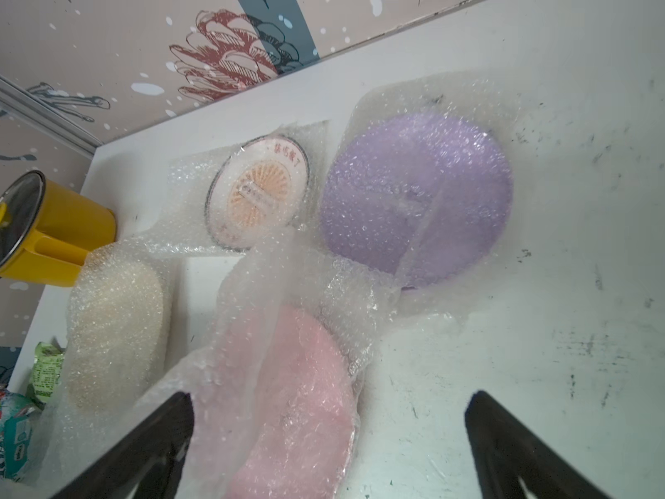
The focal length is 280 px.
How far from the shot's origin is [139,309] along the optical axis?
393 mm

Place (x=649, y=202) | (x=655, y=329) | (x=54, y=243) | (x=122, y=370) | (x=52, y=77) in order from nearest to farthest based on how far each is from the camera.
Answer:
1. (x=655, y=329)
2. (x=649, y=202)
3. (x=122, y=370)
4. (x=54, y=243)
5. (x=52, y=77)

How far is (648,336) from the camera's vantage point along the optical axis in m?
0.22

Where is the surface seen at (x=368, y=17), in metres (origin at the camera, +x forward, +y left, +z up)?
(0.446, -0.058, 0.347)

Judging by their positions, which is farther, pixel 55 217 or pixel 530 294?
pixel 55 217

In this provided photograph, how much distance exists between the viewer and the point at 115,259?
1.383 ft

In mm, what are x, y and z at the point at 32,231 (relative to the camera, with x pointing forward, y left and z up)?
(403, 439, 25)

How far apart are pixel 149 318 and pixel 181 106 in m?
0.46

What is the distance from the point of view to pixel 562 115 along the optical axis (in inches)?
11.63

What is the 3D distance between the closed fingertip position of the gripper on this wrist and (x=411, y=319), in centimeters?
20.8

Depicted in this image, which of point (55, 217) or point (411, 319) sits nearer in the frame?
point (411, 319)

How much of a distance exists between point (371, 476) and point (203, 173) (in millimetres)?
433

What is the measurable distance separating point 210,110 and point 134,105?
0.22 meters

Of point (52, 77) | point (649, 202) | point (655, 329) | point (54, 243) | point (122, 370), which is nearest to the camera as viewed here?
point (655, 329)

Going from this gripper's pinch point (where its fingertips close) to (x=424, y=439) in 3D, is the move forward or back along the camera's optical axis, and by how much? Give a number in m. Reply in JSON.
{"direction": "forward", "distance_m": 0.155}

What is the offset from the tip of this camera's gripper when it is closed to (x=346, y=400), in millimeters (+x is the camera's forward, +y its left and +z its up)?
(167, -13, -82)

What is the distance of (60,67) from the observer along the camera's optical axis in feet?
1.76

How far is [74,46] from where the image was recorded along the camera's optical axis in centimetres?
50.3

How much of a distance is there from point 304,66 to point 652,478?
2.062ft

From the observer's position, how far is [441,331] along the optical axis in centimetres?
27.3

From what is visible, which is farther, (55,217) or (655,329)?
(55,217)

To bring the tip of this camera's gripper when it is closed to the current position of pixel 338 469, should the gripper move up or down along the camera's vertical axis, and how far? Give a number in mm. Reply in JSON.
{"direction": "down", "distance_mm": 135}

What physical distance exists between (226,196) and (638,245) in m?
0.47

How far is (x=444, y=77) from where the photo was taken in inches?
14.47

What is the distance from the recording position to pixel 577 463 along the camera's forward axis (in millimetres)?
212

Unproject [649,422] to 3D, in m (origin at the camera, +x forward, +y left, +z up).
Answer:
(0.205, -0.229, -0.117)

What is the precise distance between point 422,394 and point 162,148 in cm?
61.8
